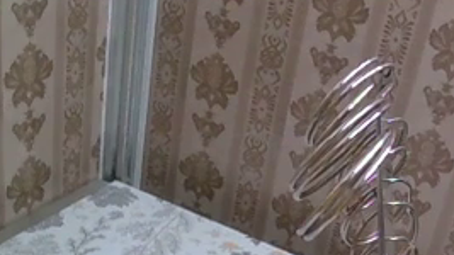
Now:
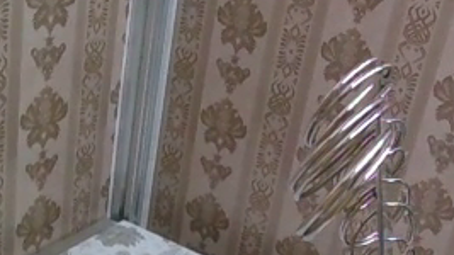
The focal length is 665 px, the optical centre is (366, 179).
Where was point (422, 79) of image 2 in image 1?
[417, 27]
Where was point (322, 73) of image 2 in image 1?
[314, 25]
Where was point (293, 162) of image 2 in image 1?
[287, 118]
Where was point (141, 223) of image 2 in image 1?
[134, 183]
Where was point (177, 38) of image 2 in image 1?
out of view
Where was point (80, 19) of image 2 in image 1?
out of view
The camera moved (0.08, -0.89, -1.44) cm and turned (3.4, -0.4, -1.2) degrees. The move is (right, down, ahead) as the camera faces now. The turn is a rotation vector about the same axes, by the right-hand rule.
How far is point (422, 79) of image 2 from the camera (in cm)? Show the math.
Same point in image 1: (417, 27)
Lens distortion: small
With the camera's turn undone = (417, 27) rotated by (-3.4, 0.4, 1.2) degrees = (424, 69)
Shift in y = 69 - 79 = -10 px
Pixels from centre = 69 - 179 = -110 px
Depth = (focal length * move down - pixels from centre * move ahead) / shift = (665 * (-0.89) - (-110) * (-1.44)) / (-10) = (-591.85 - 158.4) / (-10) = -750.25 / (-10) = 75.0 cm
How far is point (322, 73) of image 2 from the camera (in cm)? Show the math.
Same point in image 1: (314, 25)
Lens distortion: small
With the camera's turn undone = (314, 25) rotated by (-3.4, 0.4, 1.2) degrees = (322, 65)
Shift in y = 65 - 73 = -8 px, too small to triangulate
Depth by eye: about 78.3 cm
